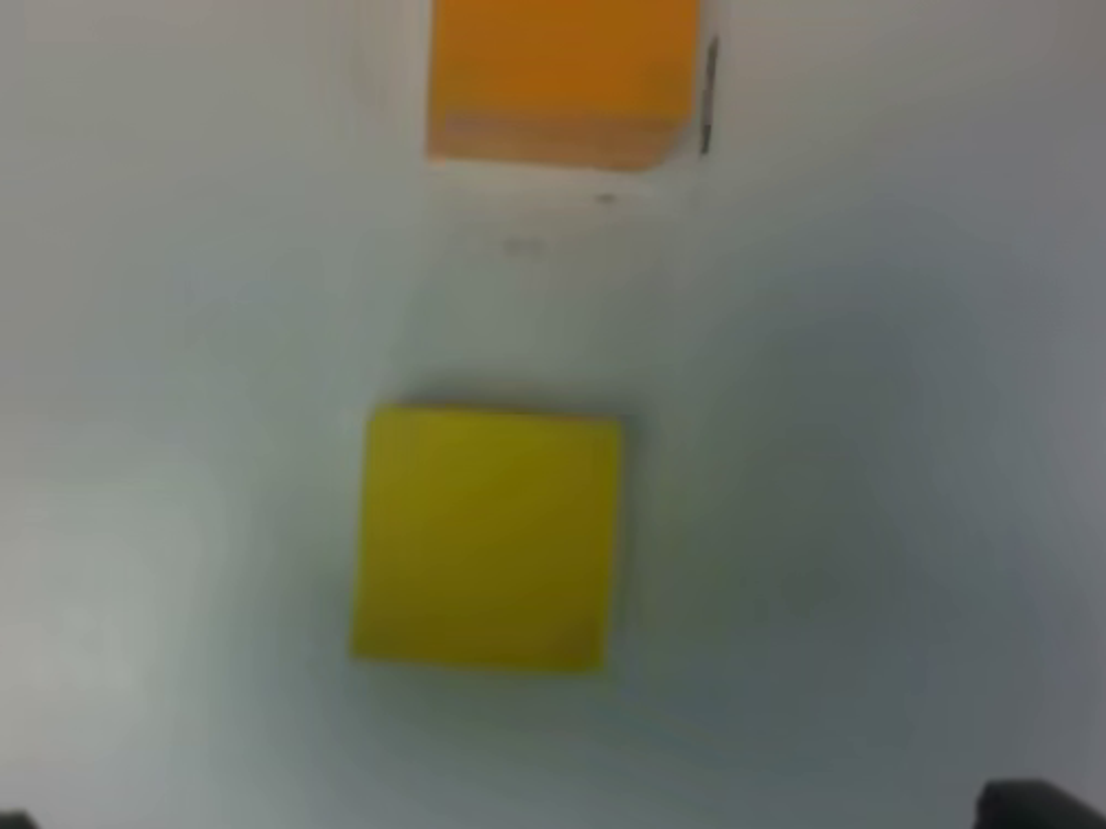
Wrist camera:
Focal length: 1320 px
Quick one: in the image, is the yellow cube at [490, 538] down or up from the orange cube at [567, 75]? -> down
Based on the photo, is the yellow cube at [490, 538] too wide to grip with fingers that open to 70 mm? (Y/N) -> N
